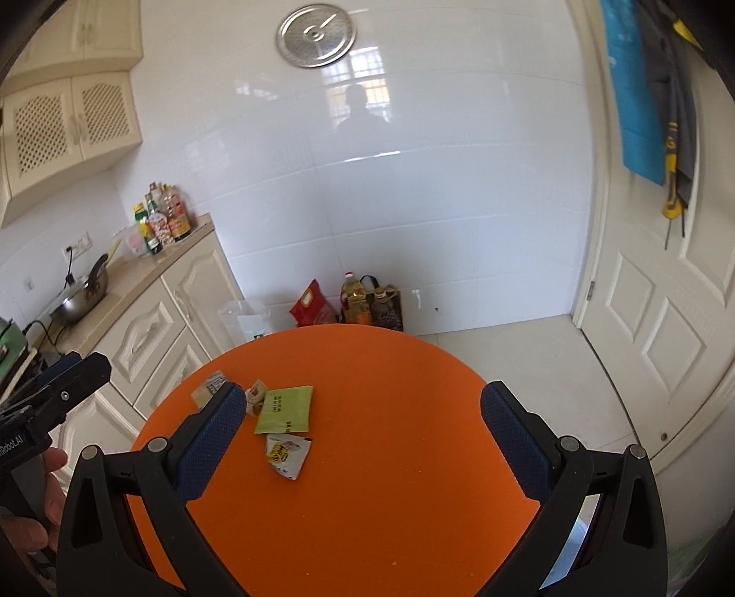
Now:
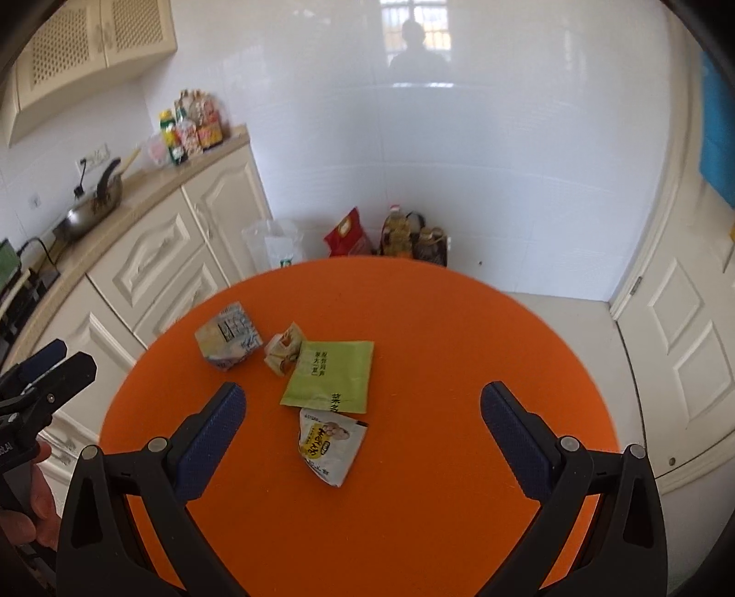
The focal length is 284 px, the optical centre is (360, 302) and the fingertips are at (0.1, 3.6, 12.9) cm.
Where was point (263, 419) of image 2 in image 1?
[243, 444]
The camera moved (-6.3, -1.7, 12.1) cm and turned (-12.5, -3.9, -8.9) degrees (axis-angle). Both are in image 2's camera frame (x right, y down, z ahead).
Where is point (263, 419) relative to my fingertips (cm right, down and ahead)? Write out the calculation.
In image 1: (243, 444)
Lens distortion: too large to triangulate
Estimated depth ≈ 23.4 cm
Right of the camera ≈ -8.9 cm
Down from the camera ≈ 10.7 cm
From the fingertips = (right, down, depth) − fingertips = (-8.9, 10.7, 23.4) − (0.1, 3.6, 12.9) = (-9.0, 7.1, 10.5) cm
If I closed now, would that point be between the fingertips? no
